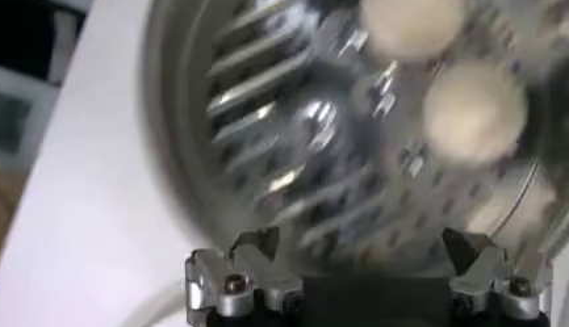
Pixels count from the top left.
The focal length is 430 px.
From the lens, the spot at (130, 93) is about 47.1 centimeters away.
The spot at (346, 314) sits 14.8 centimeters from the camera.
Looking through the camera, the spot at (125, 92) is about 47.1 centimeters away.
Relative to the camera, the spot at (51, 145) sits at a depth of 47.4 centimeters.
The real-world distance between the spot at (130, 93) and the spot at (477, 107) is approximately 35.0 centimeters.
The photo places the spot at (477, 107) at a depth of 28.2 centimeters.
